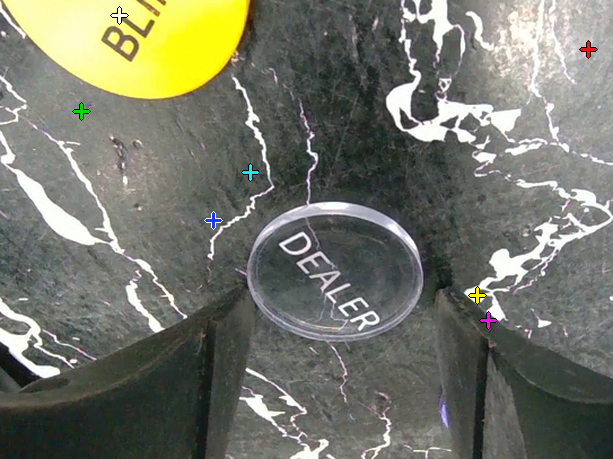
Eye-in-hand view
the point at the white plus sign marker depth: 104 mm
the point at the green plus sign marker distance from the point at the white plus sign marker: 28 mm
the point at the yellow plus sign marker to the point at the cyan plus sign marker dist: 77 mm
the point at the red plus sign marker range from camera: 99 mm
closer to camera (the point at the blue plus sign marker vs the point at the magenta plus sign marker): the point at the magenta plus sign marker
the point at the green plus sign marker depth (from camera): 122 mm
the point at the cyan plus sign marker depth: 127 mm
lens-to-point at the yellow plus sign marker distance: 145 mm
